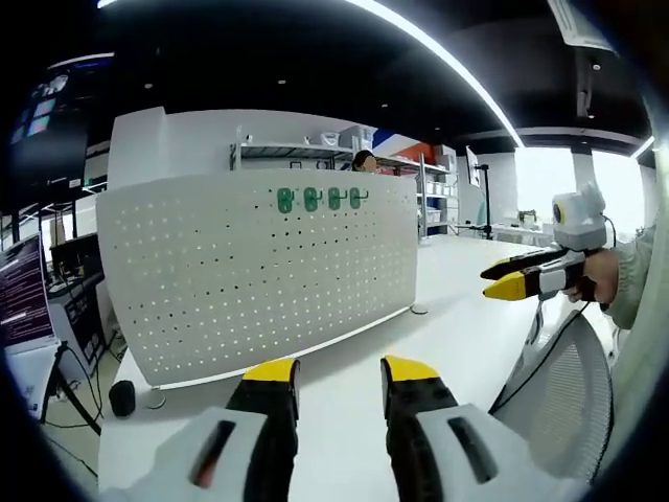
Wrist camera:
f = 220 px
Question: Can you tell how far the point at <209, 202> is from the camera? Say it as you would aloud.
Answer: Thirty centimetres

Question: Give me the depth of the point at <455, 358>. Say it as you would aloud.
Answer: Thirty-seven centimetres

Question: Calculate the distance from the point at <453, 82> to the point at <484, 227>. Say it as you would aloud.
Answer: Two hundred twenty-four centimetres

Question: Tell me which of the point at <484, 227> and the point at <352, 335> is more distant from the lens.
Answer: The point at <484, 227>

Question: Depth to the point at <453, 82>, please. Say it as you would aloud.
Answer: Two hundred thirteen centimetres

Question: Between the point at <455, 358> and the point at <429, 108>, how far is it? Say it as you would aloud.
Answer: Four hundred one centimetres

